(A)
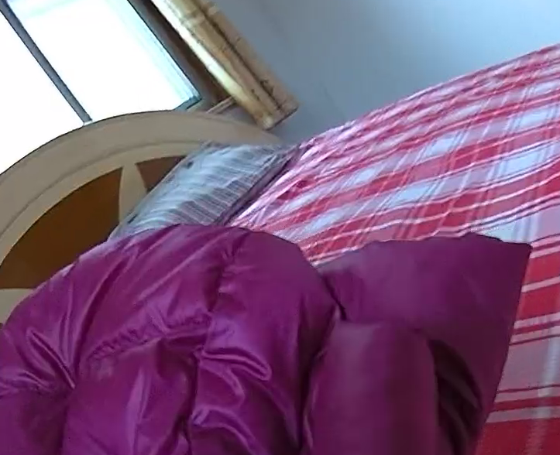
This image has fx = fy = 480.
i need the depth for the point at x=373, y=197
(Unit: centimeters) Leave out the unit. 59
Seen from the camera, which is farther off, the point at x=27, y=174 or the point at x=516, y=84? point at x=27, y=174
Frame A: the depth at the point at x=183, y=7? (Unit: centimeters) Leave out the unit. 159
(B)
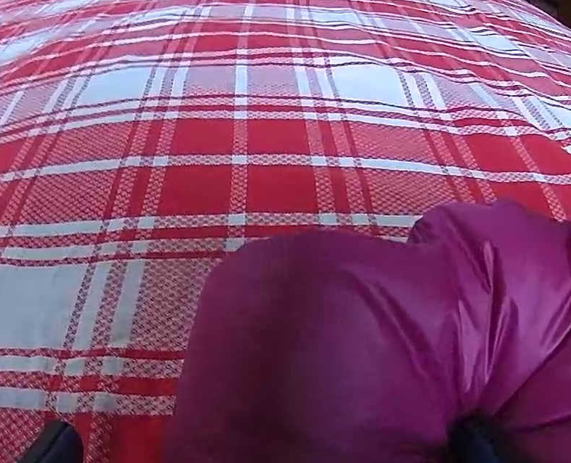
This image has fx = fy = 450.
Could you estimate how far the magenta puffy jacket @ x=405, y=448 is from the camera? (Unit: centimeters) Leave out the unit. 9
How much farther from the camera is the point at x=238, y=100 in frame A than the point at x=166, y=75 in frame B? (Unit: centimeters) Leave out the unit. 142
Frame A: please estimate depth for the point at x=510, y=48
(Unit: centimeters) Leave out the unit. 160
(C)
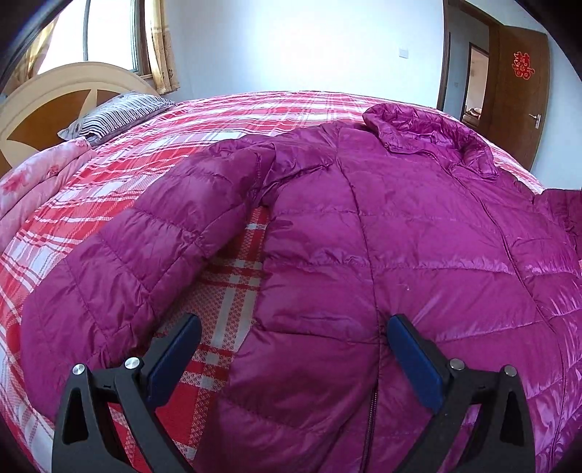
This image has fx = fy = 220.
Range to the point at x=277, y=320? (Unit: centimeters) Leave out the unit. 10
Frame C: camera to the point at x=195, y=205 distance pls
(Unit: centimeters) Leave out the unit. 14
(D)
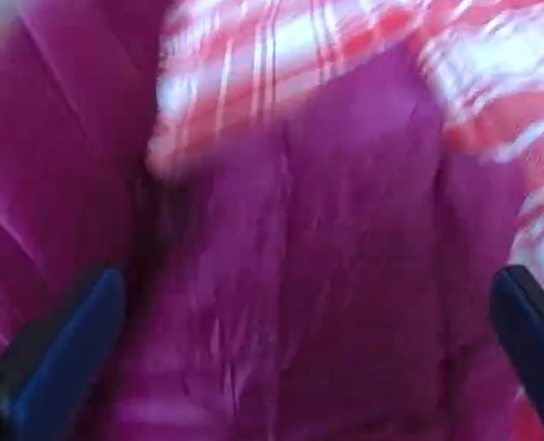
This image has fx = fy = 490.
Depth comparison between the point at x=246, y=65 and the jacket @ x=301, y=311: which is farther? point at x=246, y=65
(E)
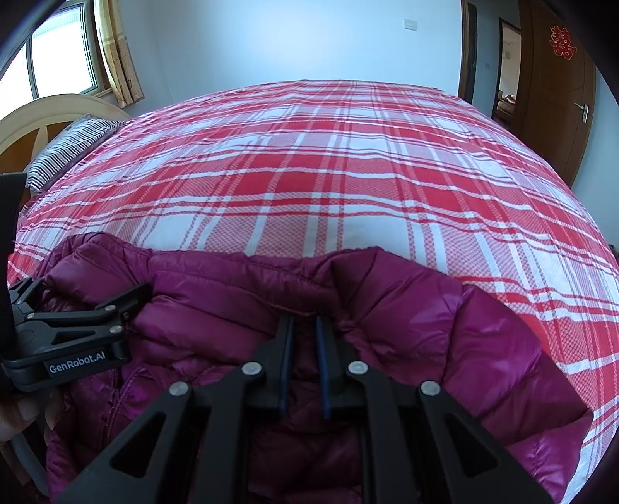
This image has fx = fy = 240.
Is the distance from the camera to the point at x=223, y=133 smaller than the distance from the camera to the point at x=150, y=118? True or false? True.
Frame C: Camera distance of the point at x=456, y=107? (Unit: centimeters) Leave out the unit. 225
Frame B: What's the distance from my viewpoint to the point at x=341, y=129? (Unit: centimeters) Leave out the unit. 23
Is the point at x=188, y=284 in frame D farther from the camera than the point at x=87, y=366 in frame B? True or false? True.
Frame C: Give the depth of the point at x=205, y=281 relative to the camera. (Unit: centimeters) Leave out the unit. 14
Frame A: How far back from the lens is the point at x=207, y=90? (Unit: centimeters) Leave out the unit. 175
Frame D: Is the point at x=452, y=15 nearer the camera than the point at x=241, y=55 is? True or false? True.
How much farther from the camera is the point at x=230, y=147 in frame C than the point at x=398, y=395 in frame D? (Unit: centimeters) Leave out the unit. 4
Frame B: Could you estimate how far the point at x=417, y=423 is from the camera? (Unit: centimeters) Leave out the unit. 10
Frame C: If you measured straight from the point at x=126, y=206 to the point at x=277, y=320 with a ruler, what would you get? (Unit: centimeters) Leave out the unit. 24
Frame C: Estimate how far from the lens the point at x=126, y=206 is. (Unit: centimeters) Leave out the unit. 21
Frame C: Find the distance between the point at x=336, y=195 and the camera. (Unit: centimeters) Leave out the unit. 17
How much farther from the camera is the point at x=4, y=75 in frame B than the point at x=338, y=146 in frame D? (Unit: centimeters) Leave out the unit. 4
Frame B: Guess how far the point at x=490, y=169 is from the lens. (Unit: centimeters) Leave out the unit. 21
